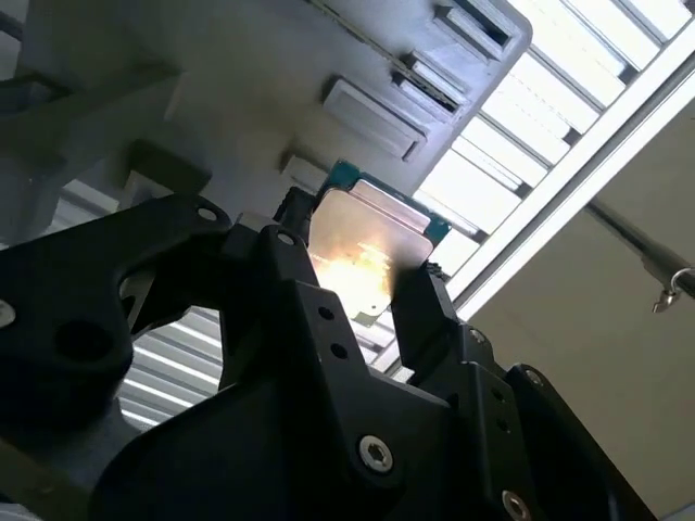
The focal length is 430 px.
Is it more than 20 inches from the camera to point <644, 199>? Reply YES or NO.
YES

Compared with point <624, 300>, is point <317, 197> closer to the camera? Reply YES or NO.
YES

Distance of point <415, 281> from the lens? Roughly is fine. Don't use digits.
Six inches

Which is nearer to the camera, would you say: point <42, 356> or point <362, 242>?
Point <42, 356>

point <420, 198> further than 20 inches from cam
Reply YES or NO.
NO

